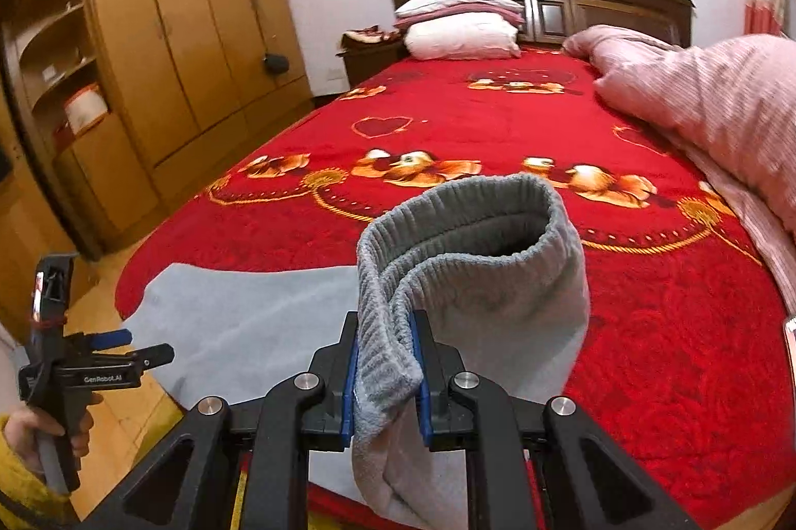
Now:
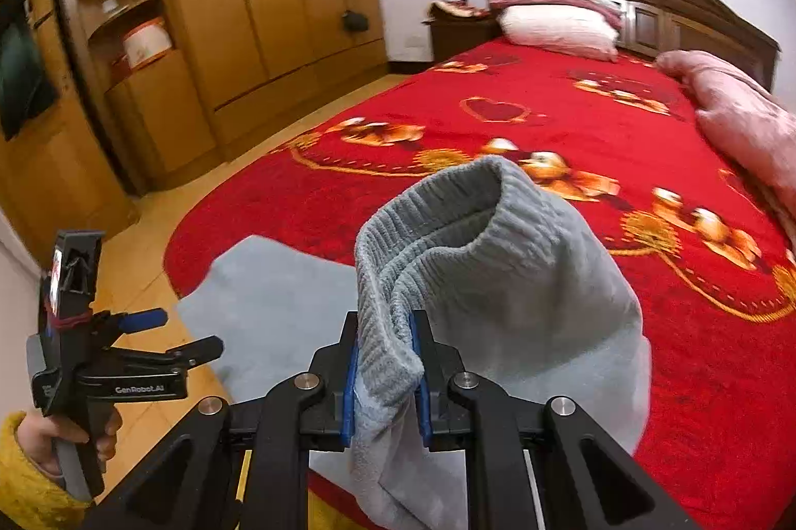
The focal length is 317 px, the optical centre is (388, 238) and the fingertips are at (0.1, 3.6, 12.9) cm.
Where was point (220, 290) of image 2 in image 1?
[153, 309]
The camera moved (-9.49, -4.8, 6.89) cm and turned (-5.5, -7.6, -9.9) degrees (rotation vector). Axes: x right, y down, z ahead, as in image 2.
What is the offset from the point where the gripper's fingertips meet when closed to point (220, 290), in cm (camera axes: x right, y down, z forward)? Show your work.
Match in image 1: (153, 309)
Lens distortion: significant, but it mostly cancels in the depth
Without the rotation = (153, 309) rotated by (5.5, 7.6, 9.9) degrees = (209, 239)
Disparity in y = 239 - 290 = -51 px
Pixels from centre = 239 - 238 = 1 px
Depth = (focal length * move down - pixels from centre * move ahead) / disparity = (317 * (-4.8) - 1 * 6.89) / (-51) = (-1521.6 - 6.89) / (-51) = -1528.49 / (-51) = 30.0 cm
Right of the camera ≈ -17.8 cm
Down from the camera ≈ 5.6 cm
From the fingertips = (right, down, depth) - fingertips = (-17.8, 5.6, 30.0) - (0.1, 3.6, 12.9) = (-17.9, 2.0, 17.1) cm
Would closing now pinch that exact spot? no
